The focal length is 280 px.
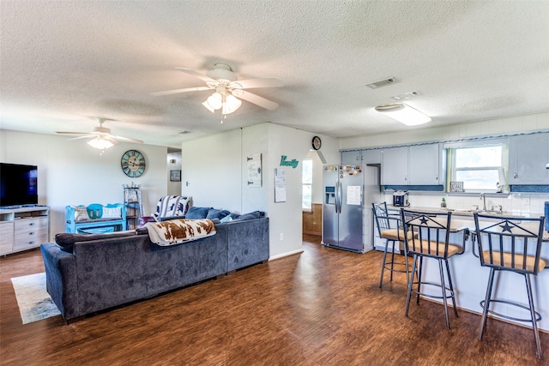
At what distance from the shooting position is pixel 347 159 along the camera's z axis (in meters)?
6.12

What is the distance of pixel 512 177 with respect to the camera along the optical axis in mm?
4113

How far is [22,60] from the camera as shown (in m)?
2.33

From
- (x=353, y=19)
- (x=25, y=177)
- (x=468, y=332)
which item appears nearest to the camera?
(x=353, y=19)

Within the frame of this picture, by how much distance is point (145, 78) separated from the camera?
2744 mm

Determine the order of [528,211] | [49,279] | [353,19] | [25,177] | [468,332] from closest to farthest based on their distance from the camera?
1. [353,19]
2. [468,332]
3. [49,279]
4. [528,211]
5. [25,177]

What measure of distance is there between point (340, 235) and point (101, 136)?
15.0 ft

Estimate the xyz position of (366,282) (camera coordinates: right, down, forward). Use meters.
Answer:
(1.22, 1.32, 3.67)

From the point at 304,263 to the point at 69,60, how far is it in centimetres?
391

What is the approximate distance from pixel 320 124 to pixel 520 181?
3.06m

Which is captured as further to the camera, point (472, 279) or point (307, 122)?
point (307, 122)

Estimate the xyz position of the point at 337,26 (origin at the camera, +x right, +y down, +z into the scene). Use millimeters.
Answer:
(419, -1043, 1842)

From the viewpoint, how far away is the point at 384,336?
93.8 inches

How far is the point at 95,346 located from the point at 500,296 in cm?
363

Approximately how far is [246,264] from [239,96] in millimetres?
2596

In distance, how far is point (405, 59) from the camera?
91.7 inches

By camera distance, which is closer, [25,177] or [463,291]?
[463,291]

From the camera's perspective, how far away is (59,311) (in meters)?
2.81

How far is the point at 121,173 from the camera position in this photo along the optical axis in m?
6.78

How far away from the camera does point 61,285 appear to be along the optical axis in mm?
2539

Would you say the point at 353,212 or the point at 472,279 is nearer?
the point at 472,279

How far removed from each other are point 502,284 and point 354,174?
2.94 meters

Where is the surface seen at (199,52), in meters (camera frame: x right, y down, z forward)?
(-0.60, -1.04, 2.21)
